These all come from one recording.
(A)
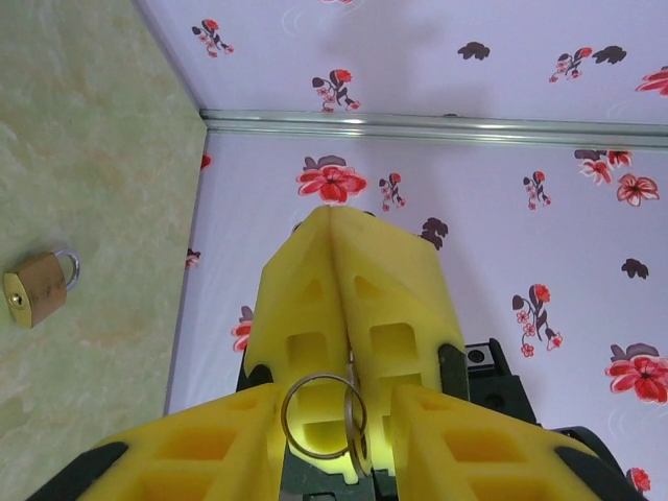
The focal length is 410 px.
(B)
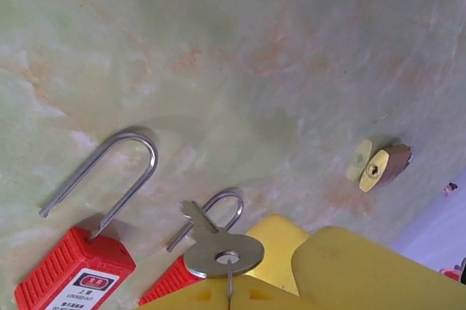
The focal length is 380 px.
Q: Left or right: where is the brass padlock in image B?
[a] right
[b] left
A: a
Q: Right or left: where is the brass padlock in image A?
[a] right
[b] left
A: b
